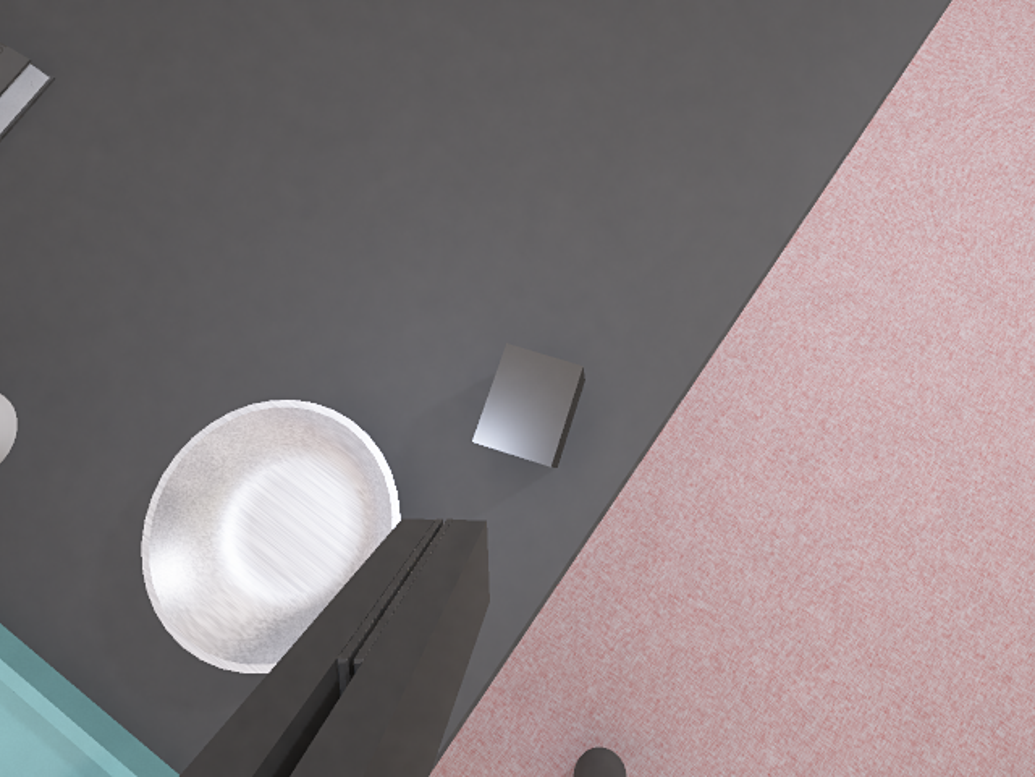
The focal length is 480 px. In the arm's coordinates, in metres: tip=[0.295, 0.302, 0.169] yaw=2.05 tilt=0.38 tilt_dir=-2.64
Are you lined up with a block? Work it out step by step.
Block: pixel (531, 405)
Going straight down, the gripper lands at: (525, 516)
Gap right in the picture ~ 0.006 m
Gap up in the picture ~ 0.044 m
Picture right, in the arm's axes = (cos(yaw), sin(yaw)) = (cos(2.05), sin(2.05)) = (-0.461, 0.887)
Picture up, in the arm's axes = (-sin(yaw), cos(yaw)) = (-0.887, -0.461)
Move = gap right * picture right + gap up * picture up = 0.006 * (-0.461, 0.887) + 0.044 * (-0.887, -0.461) = (-0.042, -0.015) m
Target = tip + move = (0.295, 0.302) + (-0.042, -0.015) = (0.253, 0.287) m
Distance to move = sqrt((-0.042)**2 + (-0.015)**2) = 0.045 m
Lined up (within 0.02 m)? 0.045 >= 0.02, so no
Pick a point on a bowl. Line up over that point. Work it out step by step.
Bowl: pixel (262, 530)
Going straight down, the gripper lands at: (525, 516)
Gap right in the picture ~ -0.113 m
Gap up in the picture ~ -0.008 m
Picture right, in the arm's axes = (cos(yaw), sin(yaw)) = (cos(2.05), sin(2.05)) = (-0.461, 0.887)
Picture up, in the arm's axes = (-sin(yaw), cos(yaw)) = (-0.887, -0.461)
Move = gap right * picture right + gap up * picture up = -0.113 * (-0.461, 0.887) + (-0.008) * (-0.887, -0.461) = (0.059, -0.097) m
Target = tip + move = (0.295, 0.302) + (0.059, -0.097) = (0.354, 0.205) m
Distance to move = sqrt(0.059**2 + (-0.097)**2) = 0.114 m
Lined up before moving (within 0.02 m)? 0.114 >= 0.02, so no
